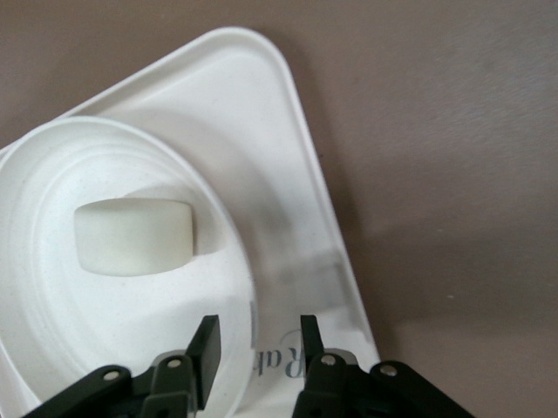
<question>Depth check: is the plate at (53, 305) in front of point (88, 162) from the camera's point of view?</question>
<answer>Nope</answer>
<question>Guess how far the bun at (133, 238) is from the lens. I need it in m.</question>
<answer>Close to 0.164 metres.</answer>
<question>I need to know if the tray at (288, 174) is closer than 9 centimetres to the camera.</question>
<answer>Nope</answer>
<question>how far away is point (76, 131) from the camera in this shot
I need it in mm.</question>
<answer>It's roughly 190 millimetres from the lens.</answer>
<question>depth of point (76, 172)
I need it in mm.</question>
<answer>About 211 millimetres from the camera.</answer>
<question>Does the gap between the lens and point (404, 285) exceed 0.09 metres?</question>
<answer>Yep</answer>
